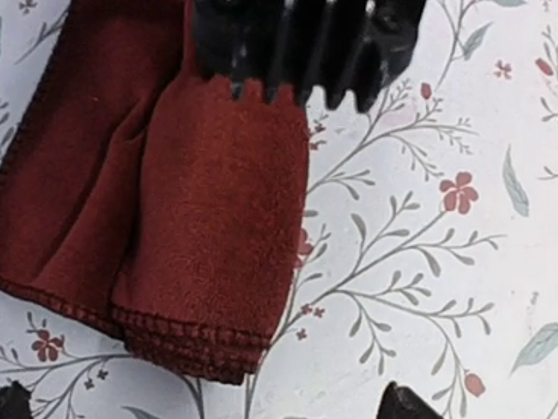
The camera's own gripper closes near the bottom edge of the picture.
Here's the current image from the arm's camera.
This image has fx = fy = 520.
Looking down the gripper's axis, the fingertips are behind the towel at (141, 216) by 86 mm.
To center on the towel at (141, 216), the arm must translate left.
